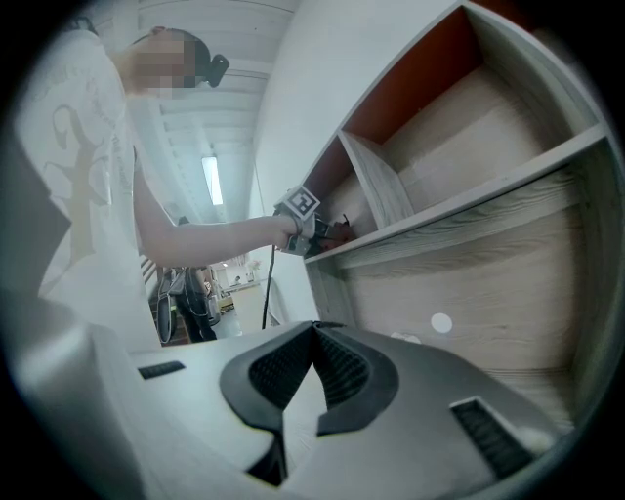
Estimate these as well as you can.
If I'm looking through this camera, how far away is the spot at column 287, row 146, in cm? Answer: Close to 86.9 centimeters.
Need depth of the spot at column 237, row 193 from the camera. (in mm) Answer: Roughly 2909 millimeters.
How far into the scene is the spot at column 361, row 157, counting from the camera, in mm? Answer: The camera is 242 millimeters from the spot at column 361, row 157.
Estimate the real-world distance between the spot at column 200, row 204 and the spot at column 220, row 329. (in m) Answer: It's about 2.817 meters.
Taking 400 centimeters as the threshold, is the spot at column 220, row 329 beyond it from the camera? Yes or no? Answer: no
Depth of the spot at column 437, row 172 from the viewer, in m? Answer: Approximately 0.212 meters.
